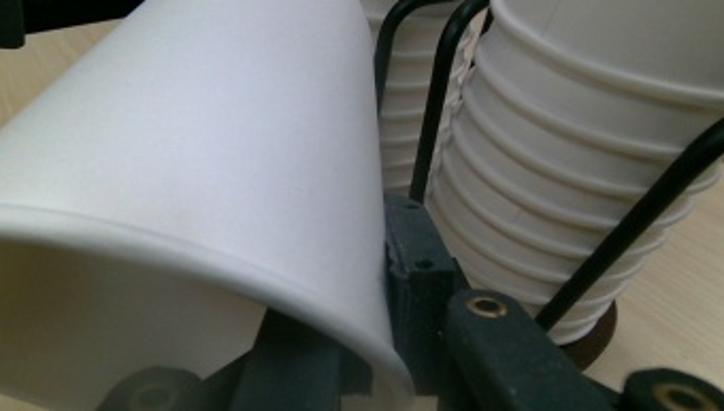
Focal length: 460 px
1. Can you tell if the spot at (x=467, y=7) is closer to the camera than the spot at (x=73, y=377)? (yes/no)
no
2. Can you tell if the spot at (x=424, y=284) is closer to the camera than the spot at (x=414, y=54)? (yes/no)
yes
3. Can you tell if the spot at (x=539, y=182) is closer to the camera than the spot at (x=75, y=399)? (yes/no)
no
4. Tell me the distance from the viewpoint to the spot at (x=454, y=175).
It's roughly 0.178 m from the lens.
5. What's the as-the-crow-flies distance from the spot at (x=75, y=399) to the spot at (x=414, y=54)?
0.168 m or so.
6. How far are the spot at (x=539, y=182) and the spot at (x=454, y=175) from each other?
About 0.036 m.
